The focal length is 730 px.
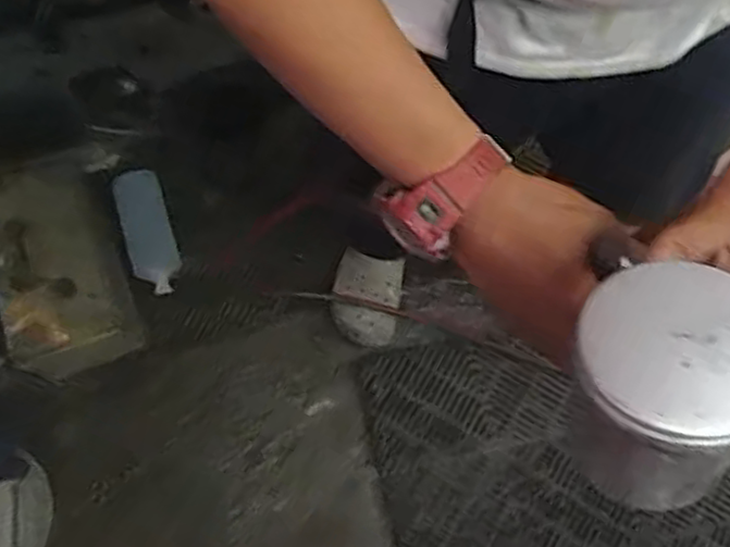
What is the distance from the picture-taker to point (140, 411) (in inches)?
46.62

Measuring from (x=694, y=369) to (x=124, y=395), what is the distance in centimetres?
105.9

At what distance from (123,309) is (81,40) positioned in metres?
0.450

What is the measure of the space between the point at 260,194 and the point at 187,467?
478 mm

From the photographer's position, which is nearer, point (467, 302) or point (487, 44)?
point (487, 44)

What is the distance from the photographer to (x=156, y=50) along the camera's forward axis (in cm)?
121.3

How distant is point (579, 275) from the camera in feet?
1.324

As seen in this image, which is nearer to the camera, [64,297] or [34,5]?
[64,297]

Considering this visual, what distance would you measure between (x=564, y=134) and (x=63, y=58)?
2.688 ft

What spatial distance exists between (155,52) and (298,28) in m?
0.923

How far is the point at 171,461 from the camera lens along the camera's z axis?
1177mm

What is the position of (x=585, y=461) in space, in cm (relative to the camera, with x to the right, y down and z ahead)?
(36.8, 31.5, 124.0)

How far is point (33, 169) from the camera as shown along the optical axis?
1088mm

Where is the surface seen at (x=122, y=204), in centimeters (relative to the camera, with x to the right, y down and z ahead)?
(-40.3, -11.4, 119.0)

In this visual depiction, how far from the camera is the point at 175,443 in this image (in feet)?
3.885

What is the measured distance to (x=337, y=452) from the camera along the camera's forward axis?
1205 millimetres

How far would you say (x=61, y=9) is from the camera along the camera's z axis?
114.0 centimetres

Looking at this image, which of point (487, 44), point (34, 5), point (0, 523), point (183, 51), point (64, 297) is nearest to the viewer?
point (487, 44)

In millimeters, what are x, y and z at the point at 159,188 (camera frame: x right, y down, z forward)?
(-350, -144, 1222)

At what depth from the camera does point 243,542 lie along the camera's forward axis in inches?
45.46

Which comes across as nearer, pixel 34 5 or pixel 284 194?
pixel 34 5

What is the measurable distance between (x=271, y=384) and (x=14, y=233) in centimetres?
47.0

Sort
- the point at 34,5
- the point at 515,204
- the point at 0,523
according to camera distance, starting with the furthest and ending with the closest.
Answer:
the point at 34,5, the point at 0,523, the point at 515,204
